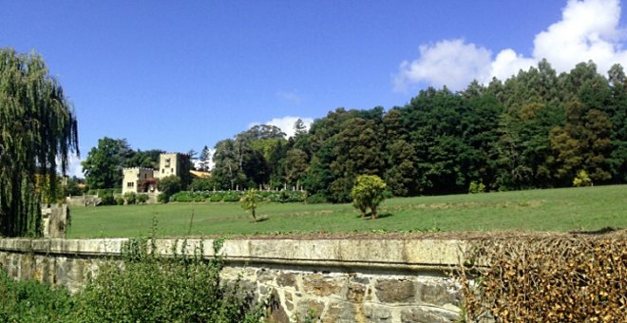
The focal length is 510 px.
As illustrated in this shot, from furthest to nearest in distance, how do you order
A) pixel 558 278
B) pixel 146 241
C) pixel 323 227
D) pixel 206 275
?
pixel 323 227, pixel 146 241, pixel 206 275, pixel 558 278

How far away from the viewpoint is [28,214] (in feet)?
45.5

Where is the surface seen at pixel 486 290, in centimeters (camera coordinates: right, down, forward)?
(124, 92, 367)

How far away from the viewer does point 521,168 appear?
2089 inches

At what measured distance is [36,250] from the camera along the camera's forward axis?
10047mm

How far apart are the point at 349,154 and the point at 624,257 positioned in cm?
5387

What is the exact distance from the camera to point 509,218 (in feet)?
77.6

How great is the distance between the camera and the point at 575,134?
165 ft

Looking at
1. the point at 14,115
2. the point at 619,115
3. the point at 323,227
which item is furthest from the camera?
the point at 619,115

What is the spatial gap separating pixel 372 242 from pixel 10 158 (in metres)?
12.6

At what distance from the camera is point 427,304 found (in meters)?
4.11

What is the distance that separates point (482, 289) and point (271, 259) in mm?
2428

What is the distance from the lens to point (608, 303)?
3166mm

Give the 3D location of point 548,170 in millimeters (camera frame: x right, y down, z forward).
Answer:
(23947, 919, 52188)

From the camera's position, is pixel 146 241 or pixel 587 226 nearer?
pixel 146 241

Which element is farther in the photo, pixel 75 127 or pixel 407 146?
pixel 407 146

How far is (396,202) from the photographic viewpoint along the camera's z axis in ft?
124

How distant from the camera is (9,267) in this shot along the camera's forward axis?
36.8 ft

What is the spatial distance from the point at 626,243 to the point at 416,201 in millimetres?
33970

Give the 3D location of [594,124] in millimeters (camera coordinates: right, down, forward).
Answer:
(27033, -3522, 49344)

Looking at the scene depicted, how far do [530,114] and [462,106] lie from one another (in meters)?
7.58

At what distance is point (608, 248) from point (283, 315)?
327 cm

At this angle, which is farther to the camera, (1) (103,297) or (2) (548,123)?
(2) (548,123)
